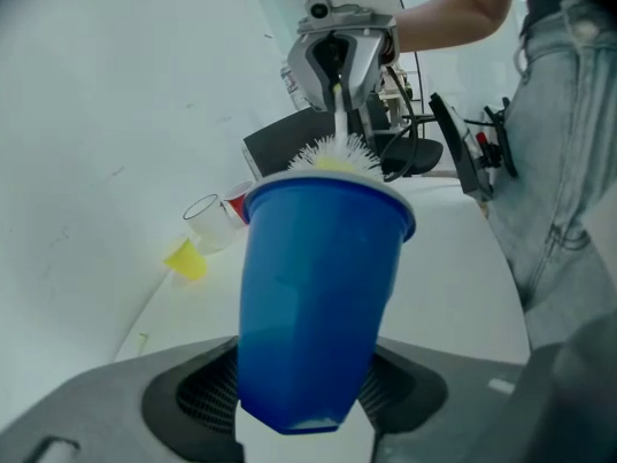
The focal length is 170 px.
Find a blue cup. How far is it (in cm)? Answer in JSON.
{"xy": [328, 233], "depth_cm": 5.1}
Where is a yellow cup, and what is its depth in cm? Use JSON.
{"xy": [185, 260], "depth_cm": 27.3}
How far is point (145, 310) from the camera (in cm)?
29.4
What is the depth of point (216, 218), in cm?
29.8
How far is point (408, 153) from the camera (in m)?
0.77
